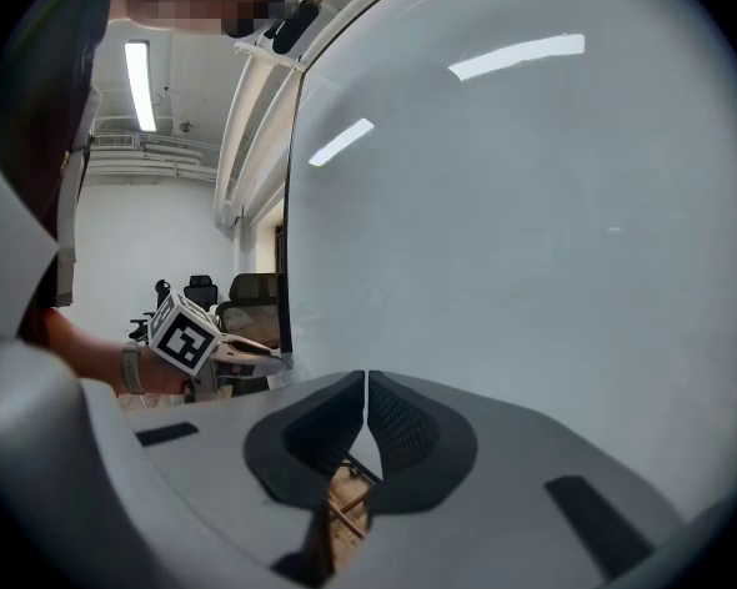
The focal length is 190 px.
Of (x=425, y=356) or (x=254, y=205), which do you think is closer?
(x=425, y=356)

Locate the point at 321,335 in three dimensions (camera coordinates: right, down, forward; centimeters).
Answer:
(-7.4, 6.5, 29.4)

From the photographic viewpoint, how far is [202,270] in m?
2.38

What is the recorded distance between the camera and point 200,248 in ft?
7.59

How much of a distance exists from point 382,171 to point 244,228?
3064 mm

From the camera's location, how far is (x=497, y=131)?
0.09 m

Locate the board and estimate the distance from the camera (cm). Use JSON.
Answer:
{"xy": [532, 219], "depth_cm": 9.4}

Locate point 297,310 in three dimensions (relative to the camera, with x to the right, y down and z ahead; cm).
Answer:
(-13.6, 3.1, 35.2)

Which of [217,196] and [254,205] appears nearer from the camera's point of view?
[217,196]

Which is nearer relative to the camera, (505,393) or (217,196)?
(505,393)

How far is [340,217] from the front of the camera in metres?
0.23

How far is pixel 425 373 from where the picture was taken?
0.542 feet

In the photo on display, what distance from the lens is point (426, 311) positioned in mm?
160

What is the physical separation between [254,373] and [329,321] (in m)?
0.13

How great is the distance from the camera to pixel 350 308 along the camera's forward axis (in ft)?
0.77

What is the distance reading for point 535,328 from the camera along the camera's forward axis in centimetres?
10.0

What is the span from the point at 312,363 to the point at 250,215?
2.78m

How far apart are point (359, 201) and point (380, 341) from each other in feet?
0.53
